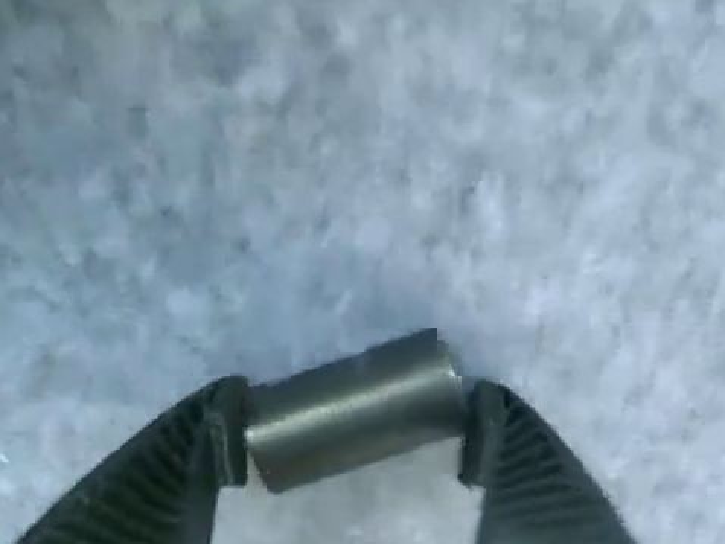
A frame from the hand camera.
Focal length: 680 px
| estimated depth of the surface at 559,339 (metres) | 0.120 |
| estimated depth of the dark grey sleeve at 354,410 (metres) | 0.112 |
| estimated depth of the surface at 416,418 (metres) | 0.113 |
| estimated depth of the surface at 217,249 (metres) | 0.116 |
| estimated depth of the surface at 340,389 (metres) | 0.114 |
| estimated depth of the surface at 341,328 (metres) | 0.120 |
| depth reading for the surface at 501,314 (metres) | 0.119 |
